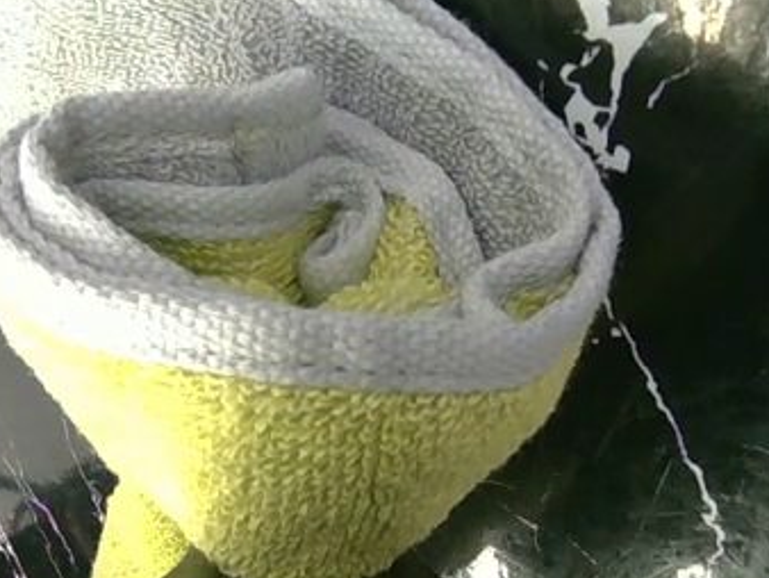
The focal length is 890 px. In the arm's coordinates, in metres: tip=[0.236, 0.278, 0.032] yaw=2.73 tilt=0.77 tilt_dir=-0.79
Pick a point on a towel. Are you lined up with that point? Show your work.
Towel: pixel (278, 230)
Going straight down, the gripper lands at: (391, 445)
Gap right in the image ≈ 0.002 m
Gap up in the image ≈ 0.053 m
Image right, in the arm's axes = (cos(yaw), sin(yaw)) = (cos(2.73), sin(2.73)) = (-0.916, 0.400)
Image up, in the arm's axes = (-sin(yaw), cos(yaw)) = (-0.400, -0.916)
Move = gap right * image right + gap up * image up = 0.002 * (-0.916, 0.400) + 0.053 * (-0.400, -0.916) = (-0.023, -0.048) m
Goal = tip + move = (0.236, 0.278) + (-0.023, -0.048) = (0.213, 0.230) m
Distance to move = sqrt((-0.023)^2 + (-0.048)^2) = 0.053 m
Lined up (within 0.02 m)? 0.053 >= 0.02, so no
